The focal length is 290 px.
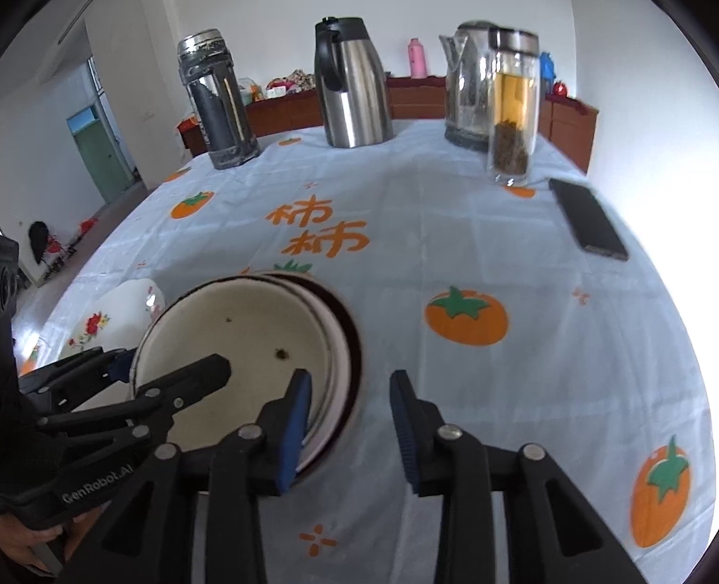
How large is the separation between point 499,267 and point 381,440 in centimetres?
17.4

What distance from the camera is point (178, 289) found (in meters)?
0.271

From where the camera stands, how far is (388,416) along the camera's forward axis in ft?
0.523

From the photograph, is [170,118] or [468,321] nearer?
[468,321]

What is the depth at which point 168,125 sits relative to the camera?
2.375 meters

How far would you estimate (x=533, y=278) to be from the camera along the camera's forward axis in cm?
21.7

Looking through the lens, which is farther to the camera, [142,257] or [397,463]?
[142,257]

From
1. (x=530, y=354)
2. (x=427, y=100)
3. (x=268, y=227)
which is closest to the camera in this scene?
(x=530, y=354)

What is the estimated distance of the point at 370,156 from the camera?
0.436 metres

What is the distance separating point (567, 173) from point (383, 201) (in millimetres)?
334

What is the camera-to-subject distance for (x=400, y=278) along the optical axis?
0.236 meters

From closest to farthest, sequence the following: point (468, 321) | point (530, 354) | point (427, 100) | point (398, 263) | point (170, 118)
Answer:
point (530, 354), point (468, 321), point (398, 263), point (427, 100), point (170, 118)

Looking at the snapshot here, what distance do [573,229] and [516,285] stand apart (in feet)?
0.445

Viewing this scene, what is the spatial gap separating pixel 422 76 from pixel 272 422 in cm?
246.2

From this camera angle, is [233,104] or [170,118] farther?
[170,118]

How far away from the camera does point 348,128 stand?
1.506ft

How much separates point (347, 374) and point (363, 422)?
0.208 feet

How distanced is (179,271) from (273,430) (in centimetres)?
30.1

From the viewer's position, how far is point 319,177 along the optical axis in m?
0.400

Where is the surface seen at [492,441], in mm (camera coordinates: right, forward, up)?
(78, 138, -86)

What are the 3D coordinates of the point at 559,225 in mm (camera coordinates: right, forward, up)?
(229, 264, 79)

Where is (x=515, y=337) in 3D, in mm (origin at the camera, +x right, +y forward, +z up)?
(113, 183, -31)

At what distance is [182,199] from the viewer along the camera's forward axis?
1.540 feet
